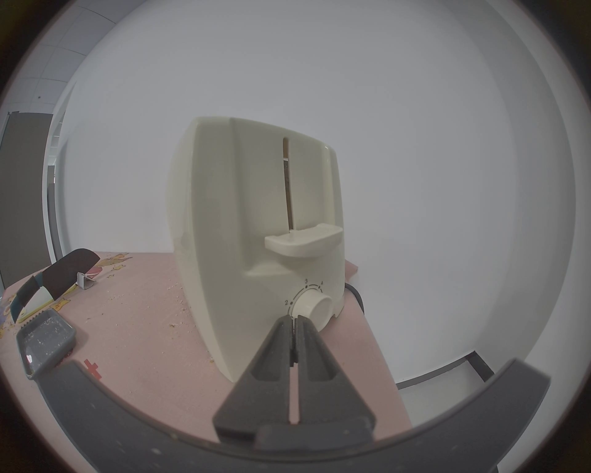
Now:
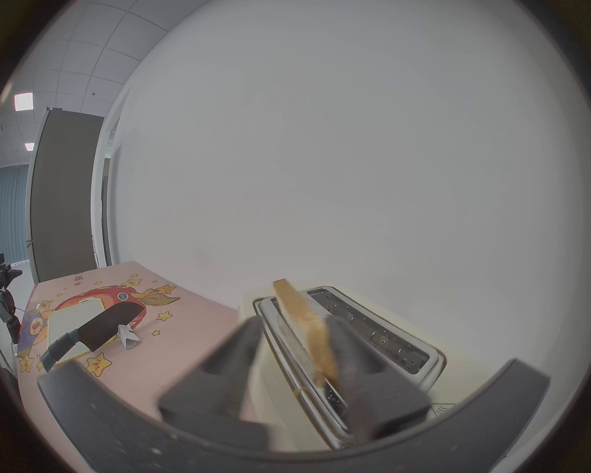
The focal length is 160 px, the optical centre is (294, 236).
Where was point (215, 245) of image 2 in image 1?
[160, 195]
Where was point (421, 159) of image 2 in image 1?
[310, 99]
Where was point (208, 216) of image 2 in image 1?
[152, 173]
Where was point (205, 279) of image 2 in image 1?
[153, 232]
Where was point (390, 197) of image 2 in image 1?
[287, 126]
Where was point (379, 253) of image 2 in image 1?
hidden
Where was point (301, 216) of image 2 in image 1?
hidden
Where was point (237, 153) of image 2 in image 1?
[175, 117]
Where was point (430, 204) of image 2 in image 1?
[319, 126]
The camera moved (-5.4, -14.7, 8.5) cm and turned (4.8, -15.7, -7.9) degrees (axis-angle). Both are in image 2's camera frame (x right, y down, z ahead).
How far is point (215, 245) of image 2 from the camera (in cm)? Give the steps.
Same point in image 1: (160, 195)
Lens distortion: too large to triangulate
Depth by eye ≈ 37.3 cm
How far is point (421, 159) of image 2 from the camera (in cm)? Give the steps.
Same point in image 1: (310, 99)
Lens distortion: too large to triangulate
Depth by eye ≈ 20.9 cm
